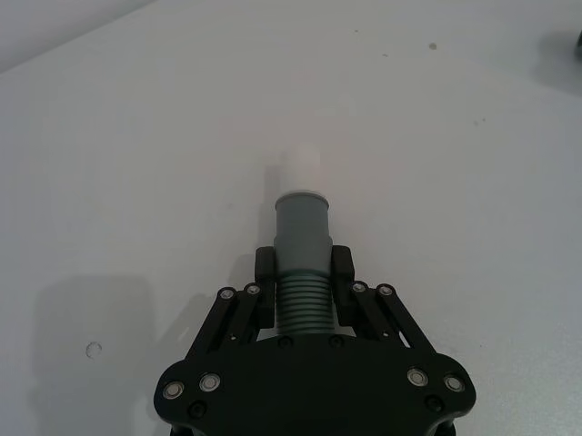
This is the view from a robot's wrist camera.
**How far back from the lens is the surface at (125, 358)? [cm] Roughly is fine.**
Somewhere near 17 centimetres.

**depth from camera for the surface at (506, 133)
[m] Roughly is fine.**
That's 0.20 metres.

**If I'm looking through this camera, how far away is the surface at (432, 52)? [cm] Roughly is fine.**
That's 23 centimetres.

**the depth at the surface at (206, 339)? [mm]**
123 millimetres.

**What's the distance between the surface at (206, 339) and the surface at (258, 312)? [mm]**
Around 25 millimetres.

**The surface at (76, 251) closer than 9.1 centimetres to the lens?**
No.

